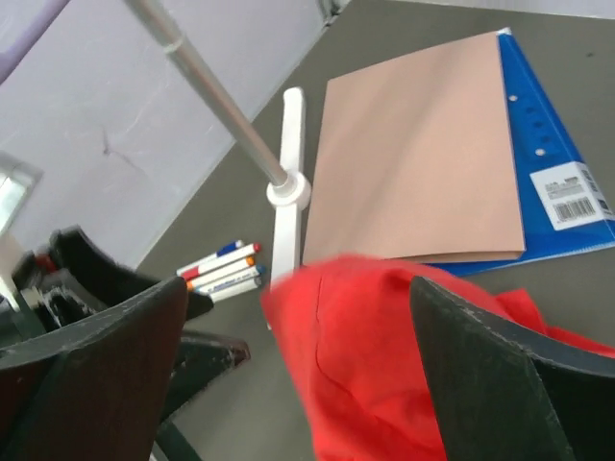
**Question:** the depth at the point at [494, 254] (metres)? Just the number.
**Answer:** 0.360

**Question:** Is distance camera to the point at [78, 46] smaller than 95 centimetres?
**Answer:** yes

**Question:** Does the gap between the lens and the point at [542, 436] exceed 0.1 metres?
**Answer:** no

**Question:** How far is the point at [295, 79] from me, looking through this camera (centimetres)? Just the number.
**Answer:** 63.4

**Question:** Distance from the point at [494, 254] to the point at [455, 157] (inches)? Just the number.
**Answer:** 4.8

